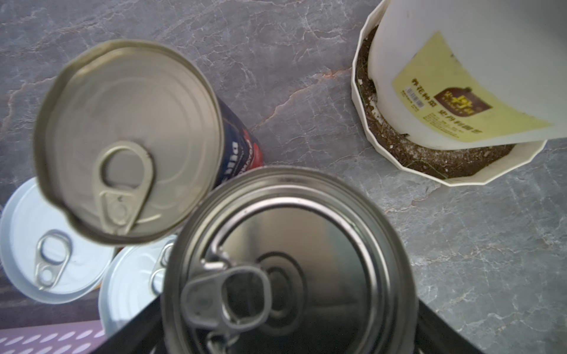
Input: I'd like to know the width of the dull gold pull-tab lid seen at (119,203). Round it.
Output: ~0.02 m
